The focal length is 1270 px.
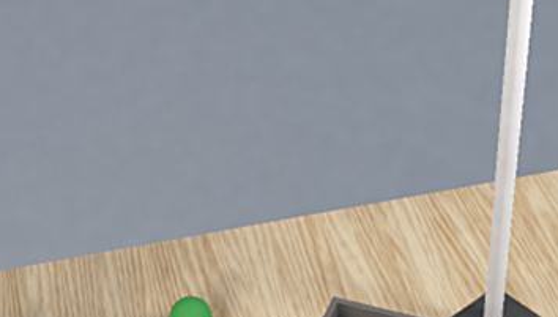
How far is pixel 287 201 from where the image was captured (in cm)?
259.8

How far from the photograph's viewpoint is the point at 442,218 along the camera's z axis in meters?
1.283

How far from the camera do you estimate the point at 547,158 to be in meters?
2.674

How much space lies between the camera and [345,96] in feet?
9.466

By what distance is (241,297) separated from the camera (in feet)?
3.949
